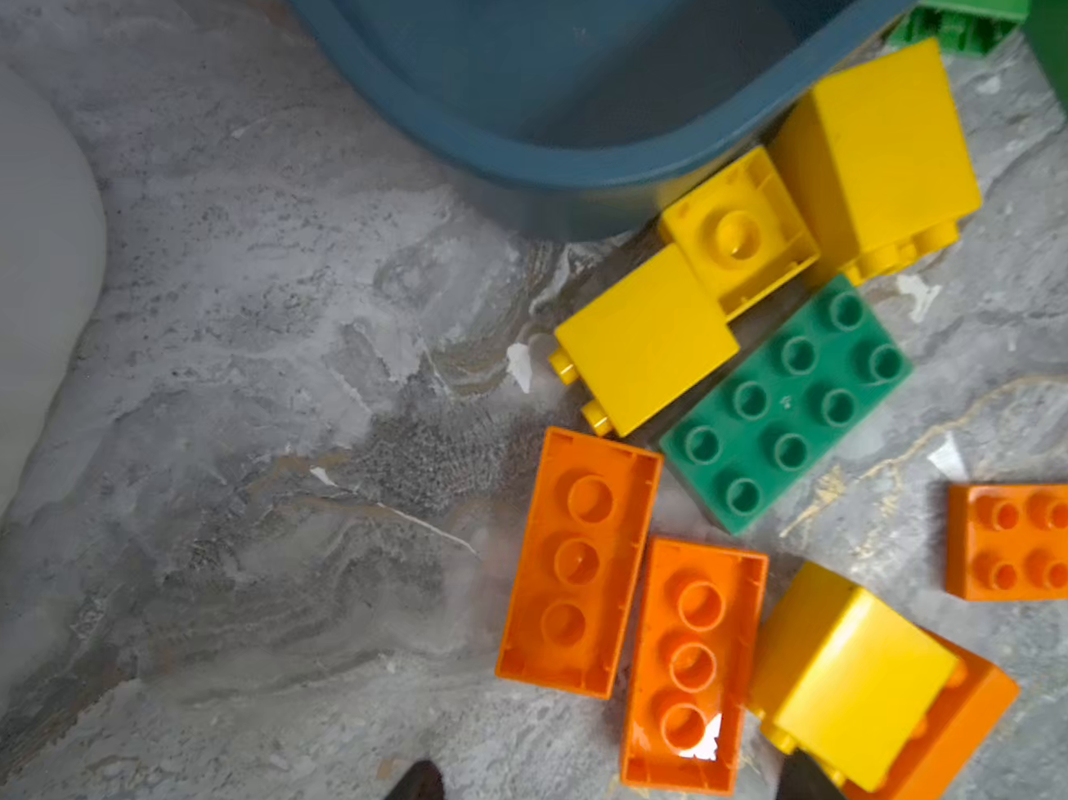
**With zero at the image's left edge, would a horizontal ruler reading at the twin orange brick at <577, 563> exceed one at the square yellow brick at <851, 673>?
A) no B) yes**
A

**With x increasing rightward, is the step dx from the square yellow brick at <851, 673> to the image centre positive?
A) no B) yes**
A

